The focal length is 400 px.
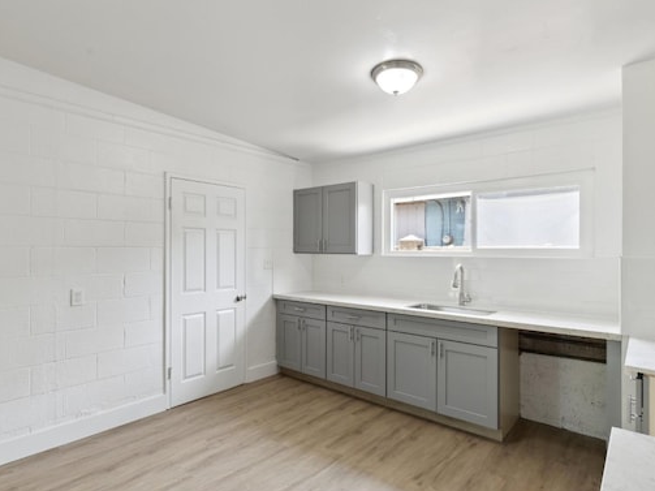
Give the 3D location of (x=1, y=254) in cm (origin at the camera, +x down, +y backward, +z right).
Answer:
(6, -256, -210)

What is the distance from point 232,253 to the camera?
4038 millimetres

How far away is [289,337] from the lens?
171 inches

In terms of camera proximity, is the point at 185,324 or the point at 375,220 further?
the point at 375,220

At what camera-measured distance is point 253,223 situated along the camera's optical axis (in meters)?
4.27

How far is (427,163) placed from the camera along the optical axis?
402cm

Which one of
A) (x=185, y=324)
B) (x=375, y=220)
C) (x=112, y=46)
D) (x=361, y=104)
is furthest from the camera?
(x=375, y=220)

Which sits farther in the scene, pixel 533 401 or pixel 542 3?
pixel 533 401

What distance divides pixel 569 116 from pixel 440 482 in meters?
2.82

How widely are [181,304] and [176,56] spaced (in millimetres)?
2083

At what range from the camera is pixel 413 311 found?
3.33 m

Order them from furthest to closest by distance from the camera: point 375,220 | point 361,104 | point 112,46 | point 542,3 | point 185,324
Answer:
point 375,220 → point 185,324 → point 361,104 → point 112,46 → point 542,3

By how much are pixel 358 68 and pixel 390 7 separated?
0.63 metres

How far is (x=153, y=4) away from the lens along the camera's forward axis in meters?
1.93

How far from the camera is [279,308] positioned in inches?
176

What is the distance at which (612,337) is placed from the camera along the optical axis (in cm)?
249

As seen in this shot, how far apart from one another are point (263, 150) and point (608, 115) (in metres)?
3.10

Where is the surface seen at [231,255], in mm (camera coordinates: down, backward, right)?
(102, -4026, -970)

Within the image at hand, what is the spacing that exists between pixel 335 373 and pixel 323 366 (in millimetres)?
155

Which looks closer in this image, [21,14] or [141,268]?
[21,14]

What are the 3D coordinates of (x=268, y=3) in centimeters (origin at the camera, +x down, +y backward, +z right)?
(-116, -189, -28)

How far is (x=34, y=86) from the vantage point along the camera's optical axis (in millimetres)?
2671

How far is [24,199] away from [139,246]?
0.86 metres
